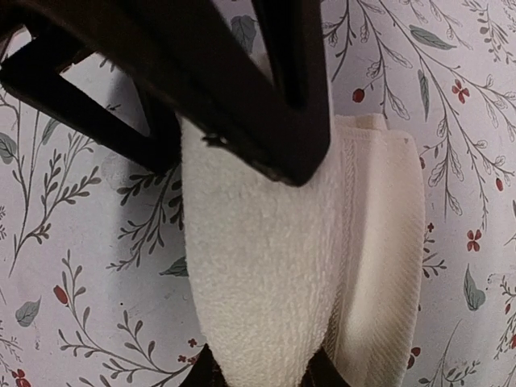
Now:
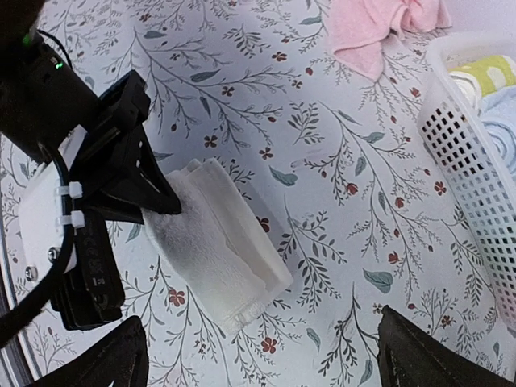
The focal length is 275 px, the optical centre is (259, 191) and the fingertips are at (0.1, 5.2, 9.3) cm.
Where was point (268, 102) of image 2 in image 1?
[503, 152]
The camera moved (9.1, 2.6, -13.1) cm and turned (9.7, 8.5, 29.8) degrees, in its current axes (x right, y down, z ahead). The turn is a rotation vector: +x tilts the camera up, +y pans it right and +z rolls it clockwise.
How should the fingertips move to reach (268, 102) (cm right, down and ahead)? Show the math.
Same point in image 1: (503, 152)
Lens distortion: too large to triangulate
Depth ~ 27.5 cm
Right of the camera ~ 1.0 cm
Down from the camera ~ -9.2 cm
From the fingertips = (right, down, depth) - fingertips = (1.0, -9.2, 27.5) - (0.1, 5.2, 9.3) = (0.9, -14.4, 18.2) cm
Between the fingers? no
